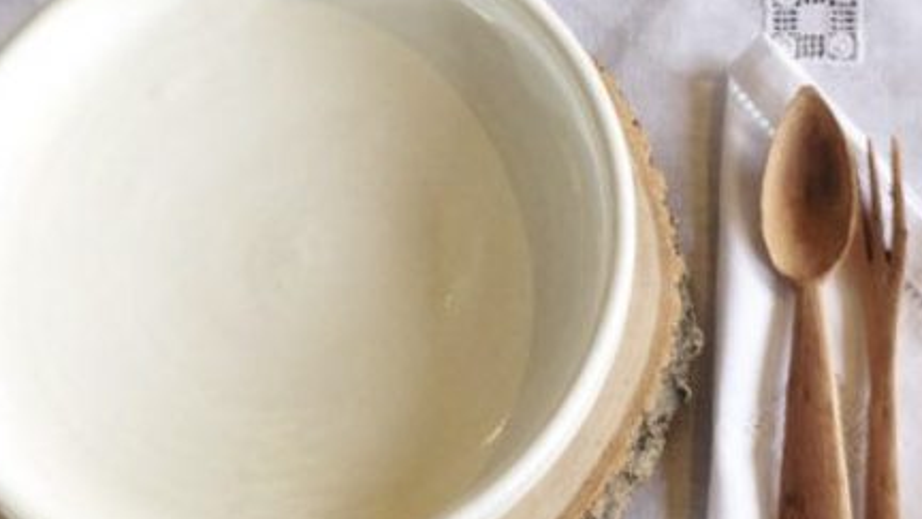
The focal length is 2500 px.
Input: The spoon bowl at (807, 193): how wide? A rough figure will do.
Output: 3 centimeters
Input: Guess the length of the spoon bowl at (807, 193). A rough figure will do.
Output: 7 centimeters
Input: Distance between the spoon bowl at (807, 193) and the wooden utensil at (809, 379) please
A rough figure will do.
Output: 7 centimeters
Input: distance camera the spoon bowl at (807, 193)
A rough figure will do.
Output: 85 centimeters
